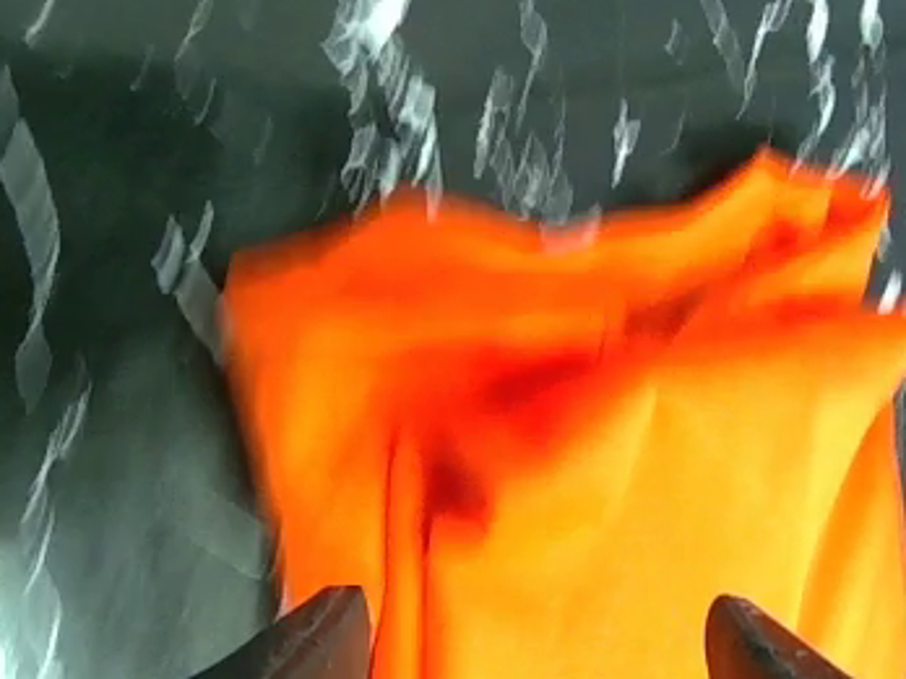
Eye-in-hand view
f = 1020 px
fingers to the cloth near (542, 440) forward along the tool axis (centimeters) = 7.2
